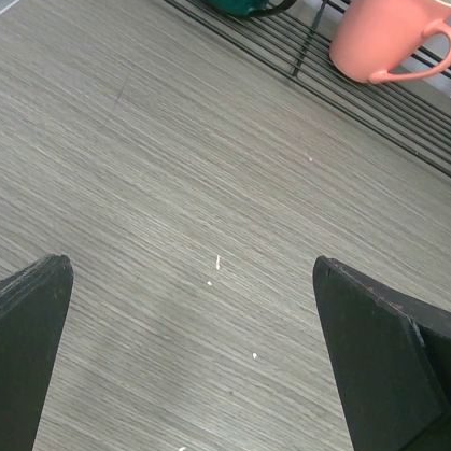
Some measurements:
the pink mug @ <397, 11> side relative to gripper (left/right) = right
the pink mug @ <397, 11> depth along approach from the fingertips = 27.7 centimeters
